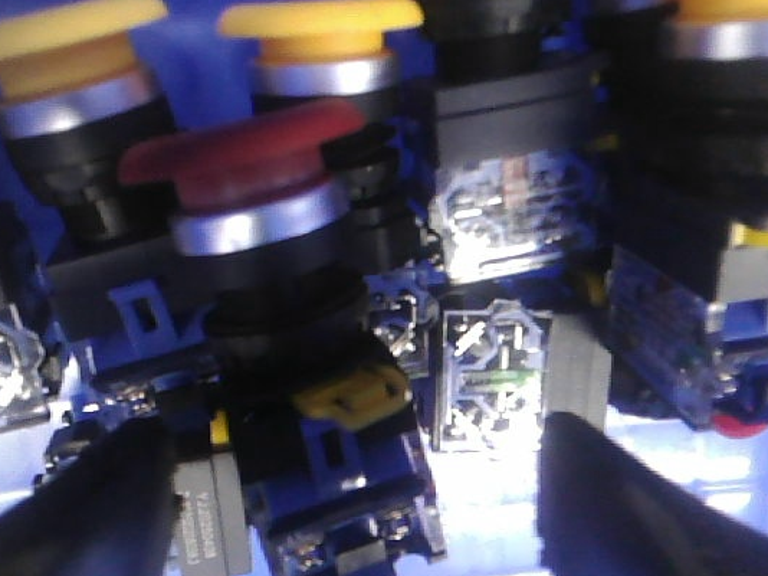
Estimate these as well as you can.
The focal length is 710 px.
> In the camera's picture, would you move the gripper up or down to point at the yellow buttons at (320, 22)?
up
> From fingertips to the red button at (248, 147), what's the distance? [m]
0.059 m
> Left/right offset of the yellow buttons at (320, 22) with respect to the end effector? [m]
0.004 m to the left
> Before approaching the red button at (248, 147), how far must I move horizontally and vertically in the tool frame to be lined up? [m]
0.014 m to the left and 0.057 m up
